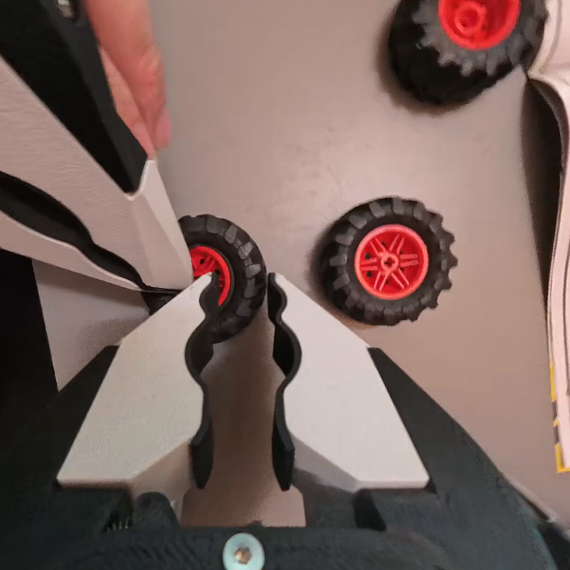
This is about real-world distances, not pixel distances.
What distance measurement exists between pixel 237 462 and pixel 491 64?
20.8cm

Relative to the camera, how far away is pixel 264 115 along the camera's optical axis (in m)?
0.17

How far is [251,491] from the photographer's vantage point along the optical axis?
178 millimetres

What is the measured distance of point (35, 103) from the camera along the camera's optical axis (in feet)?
0.21

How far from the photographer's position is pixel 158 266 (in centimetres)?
11.5

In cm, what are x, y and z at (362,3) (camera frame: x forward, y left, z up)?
(17.8, -3.3, 12.7)

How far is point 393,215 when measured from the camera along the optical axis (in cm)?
15.6

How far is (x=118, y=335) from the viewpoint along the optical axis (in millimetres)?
169

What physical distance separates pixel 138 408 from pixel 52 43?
0.222 ft

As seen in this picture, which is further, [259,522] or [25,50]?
[259,522]

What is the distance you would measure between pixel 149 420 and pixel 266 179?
0.436 ft

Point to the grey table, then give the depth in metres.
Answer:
(255, 91), 0.174 metres

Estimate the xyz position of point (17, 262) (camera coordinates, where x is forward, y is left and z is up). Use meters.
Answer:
(0.220, 0.181, 0.014)

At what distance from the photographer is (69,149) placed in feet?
0.24

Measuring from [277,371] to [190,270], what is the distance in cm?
7.4

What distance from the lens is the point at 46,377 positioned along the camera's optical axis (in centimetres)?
22.9

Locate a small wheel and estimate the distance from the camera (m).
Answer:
[243, 251], 0.152 m
